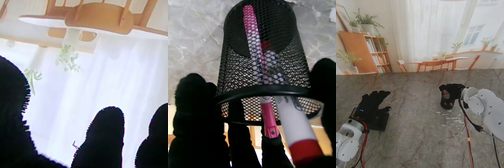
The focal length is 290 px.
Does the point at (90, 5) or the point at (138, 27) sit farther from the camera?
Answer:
the point at (90, 5)
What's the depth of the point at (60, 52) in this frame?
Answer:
About 63.4 cm from the camera.
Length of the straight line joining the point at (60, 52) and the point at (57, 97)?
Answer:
Estimated: 9.4 cm.
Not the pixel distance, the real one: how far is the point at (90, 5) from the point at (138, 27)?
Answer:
Around 13.2 cm, point to point.
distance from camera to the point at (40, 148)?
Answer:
That's 61.0 cm.
